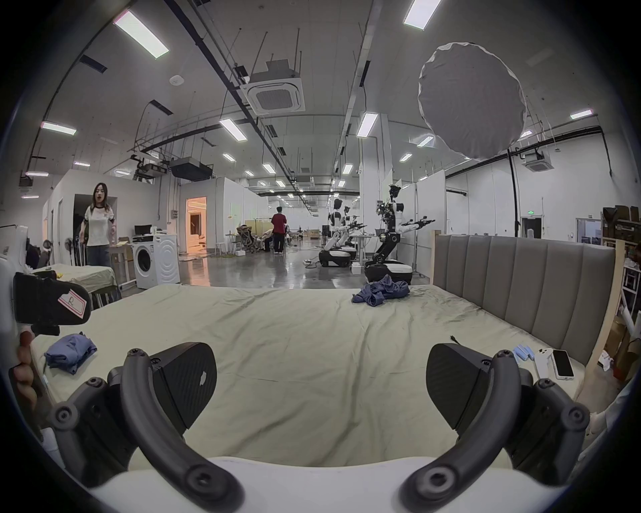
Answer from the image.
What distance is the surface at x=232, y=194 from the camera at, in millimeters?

roughly 7291 mm

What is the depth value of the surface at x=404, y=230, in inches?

roughly 99.7 in

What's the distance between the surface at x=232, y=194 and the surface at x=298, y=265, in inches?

roughly 196.3 in

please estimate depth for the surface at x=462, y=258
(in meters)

roughly 0.854 m

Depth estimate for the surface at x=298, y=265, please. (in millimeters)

roughly 4785 mm

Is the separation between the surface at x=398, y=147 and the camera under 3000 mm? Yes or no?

no

